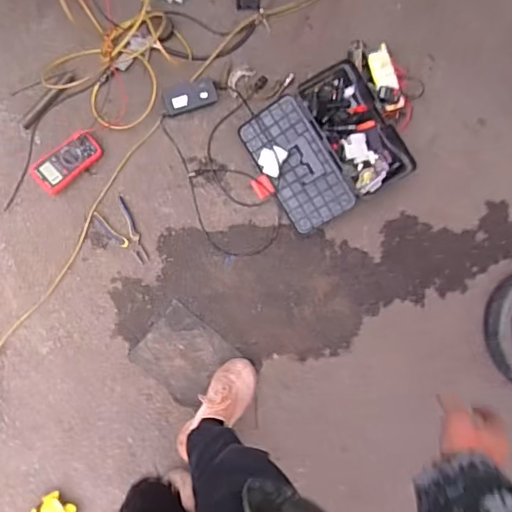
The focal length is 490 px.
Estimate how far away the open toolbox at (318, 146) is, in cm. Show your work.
Edges: (261, 173), (377, 101)
Real size ≈ 36.9 cm
Size in the image = √((377 − 261)² + (173 − 101)²) = 137 px
Depth = focal length × real size ÷ size in the image = 490 × 36.9 ÷ 137 = 132.0 cm
